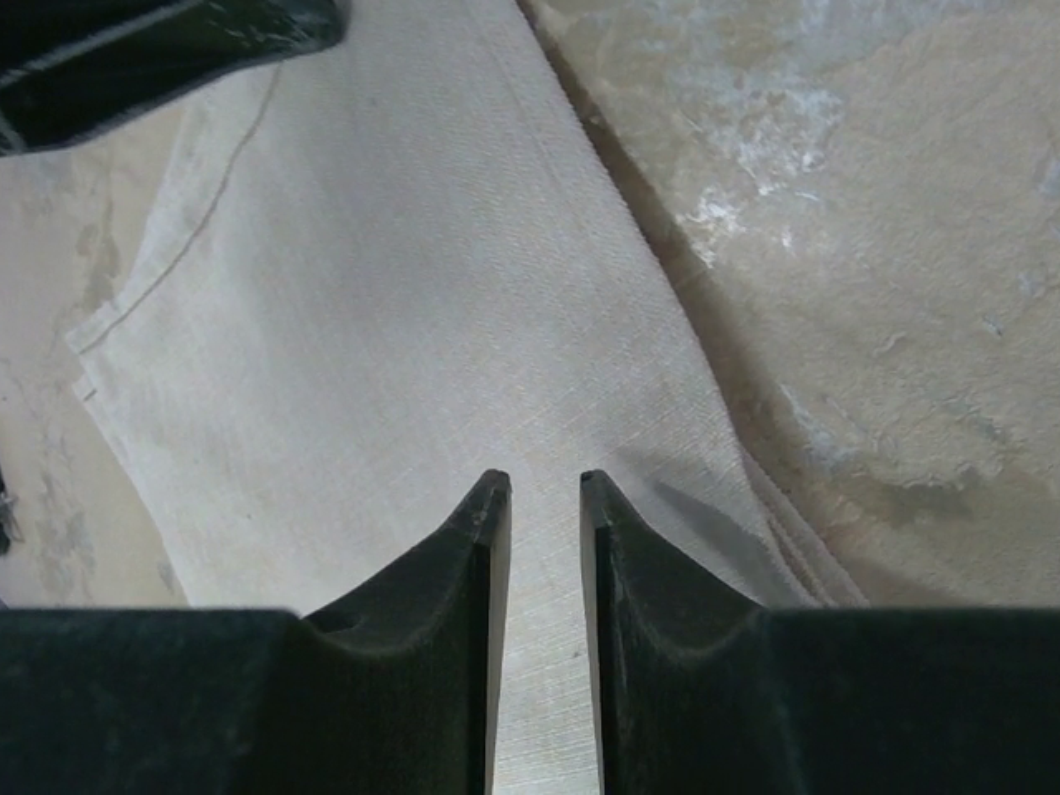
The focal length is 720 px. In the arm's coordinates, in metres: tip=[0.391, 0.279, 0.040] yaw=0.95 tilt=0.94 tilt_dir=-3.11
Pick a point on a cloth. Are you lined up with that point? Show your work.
Cloth: at (395, 323)
Where the gripper would land if lowered straight down: (607, 460)
Error right in the picture ≈ -0.074 m
Error up in the picture ≈ 0.028 m
Picture right, in the arm's axes = (cos(yaw), sin(yaw)) = (cos(0.95), sin(0.95)) = (0.582, 0.813)
Picture up, in the arm's axes = (-sin(yaw), cos(yaw)) = (-0.813, 0.582)
Move = error right × picture right + error up × picture up = -0.074 × (0.582, 0.813) + 0.028 × (-0.813, 0.582) = (-0.066, -0.044) m
Target = tip + move = (0.391, 0.279) + (-0.066, -0.044) = (0.325, 0.235) m
Distance to move = √((-0.066)² + (-0.044)²) = 0.079 m
Lined up (within 0.02 m)? 0.079 ≥ 0.02, so no
